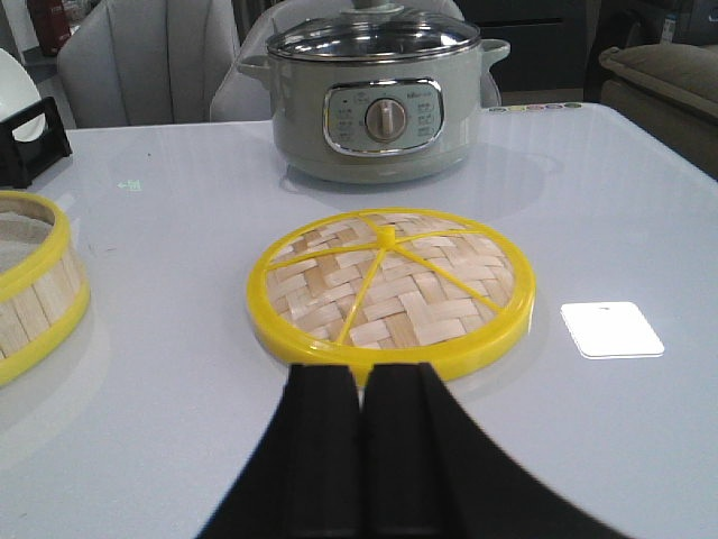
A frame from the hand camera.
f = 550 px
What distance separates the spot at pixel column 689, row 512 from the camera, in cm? 26.6
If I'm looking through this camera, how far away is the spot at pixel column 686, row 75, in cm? 127.9
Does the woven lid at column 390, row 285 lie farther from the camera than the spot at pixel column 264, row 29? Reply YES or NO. NO
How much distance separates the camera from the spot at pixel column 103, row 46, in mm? 1397
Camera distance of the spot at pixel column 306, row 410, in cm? 9.5
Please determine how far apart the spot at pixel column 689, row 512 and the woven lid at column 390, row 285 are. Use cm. 20.7
